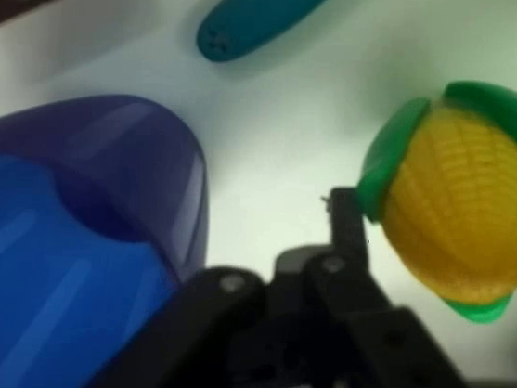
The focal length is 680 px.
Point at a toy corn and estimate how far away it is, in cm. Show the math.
Position in the image: (469, 152)
Edges: (419, 279), (508, 90)
Size in the image = √((508 − 419)² + (279 − 90)²) = 209 px
Actual size ≈ 5.1 cm
Distance = focal length × actual size / size in the image = 680 × 5.1 / 209 = 16.6 cm
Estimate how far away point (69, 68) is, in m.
0.203
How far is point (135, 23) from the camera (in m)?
0.197
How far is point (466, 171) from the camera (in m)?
0.149
